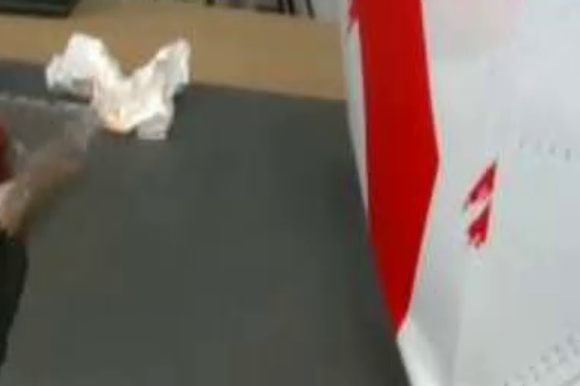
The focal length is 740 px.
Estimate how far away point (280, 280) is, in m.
0.394
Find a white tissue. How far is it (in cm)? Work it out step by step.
Location: (134, 103)
Endpoints: (46, 82), (181, 90)
Apparent size = √((181 − 46)² + (90 − 82)²) = 135 px
True size ≈ 10.2 cm
Distance = focal length × true size / apparent size = 740 × 10.2 / 135 = 55.9 cm
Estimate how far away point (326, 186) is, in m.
0.492
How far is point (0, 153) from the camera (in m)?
0.443
